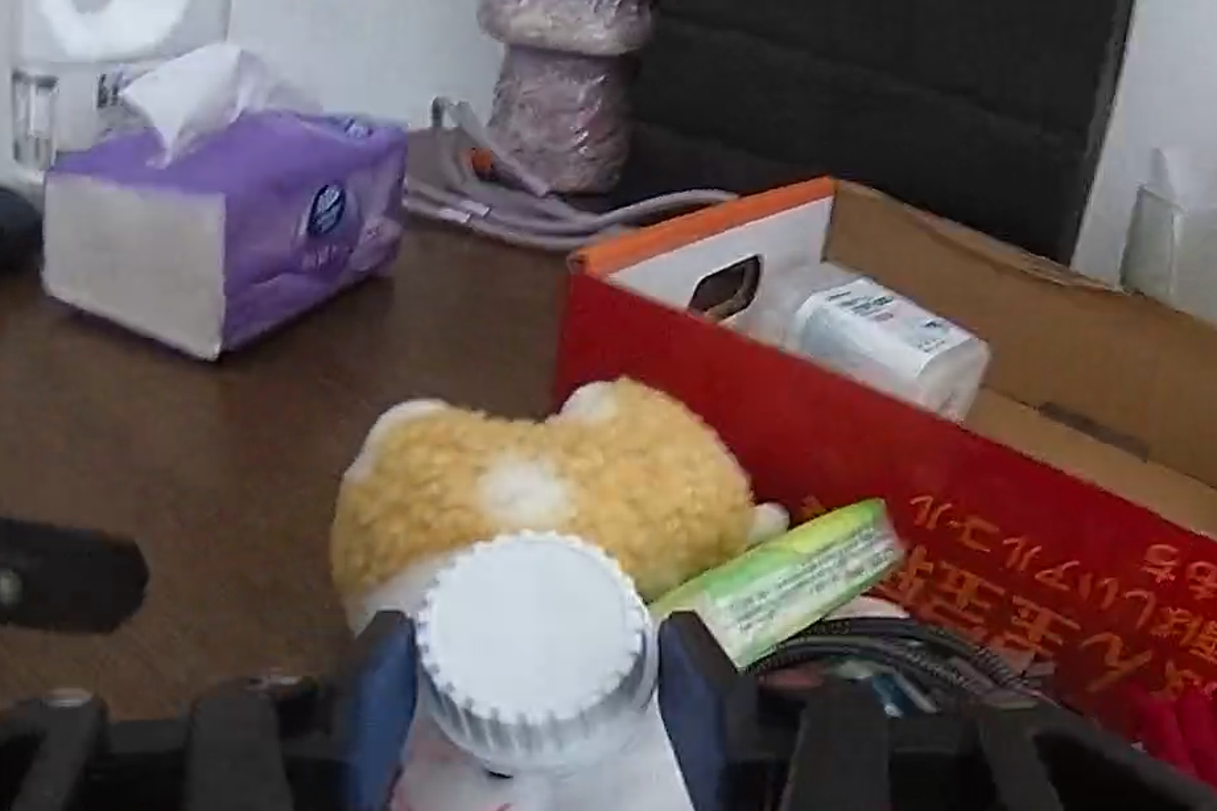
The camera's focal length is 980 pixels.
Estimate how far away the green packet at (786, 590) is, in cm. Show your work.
Real size ≈ 2.1 cm
Edges: (762, 544), (806, 627)
Size in the image = √((806 − 762)² + (627 − 544)²) = 94 px
Depth = focal length × real size / size in the image = 980 × 2.1 / 94 = 21.9 cm
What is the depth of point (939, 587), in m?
0.242
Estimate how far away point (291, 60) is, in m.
0.868
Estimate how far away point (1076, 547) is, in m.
0.214
